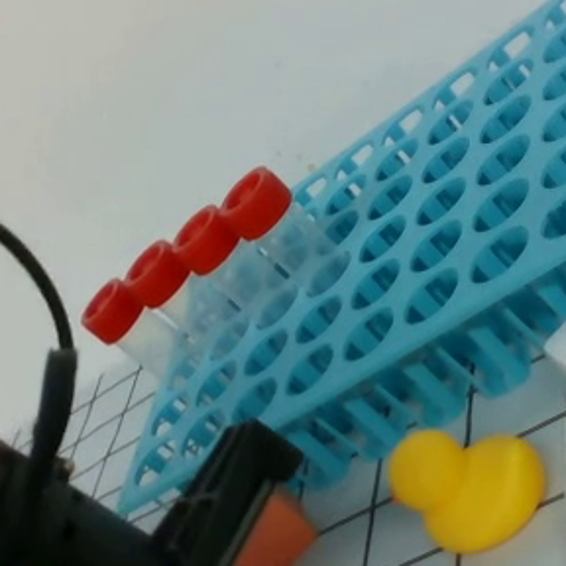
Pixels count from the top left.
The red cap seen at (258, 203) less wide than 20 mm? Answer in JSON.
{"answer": false}

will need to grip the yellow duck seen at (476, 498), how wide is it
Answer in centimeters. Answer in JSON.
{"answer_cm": 5.1}

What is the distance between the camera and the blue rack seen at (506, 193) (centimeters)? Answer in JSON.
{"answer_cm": 46.6}

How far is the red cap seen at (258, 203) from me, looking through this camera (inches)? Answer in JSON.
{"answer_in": 20.3}

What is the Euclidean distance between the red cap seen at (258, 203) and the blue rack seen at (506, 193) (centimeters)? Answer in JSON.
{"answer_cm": 11.2}

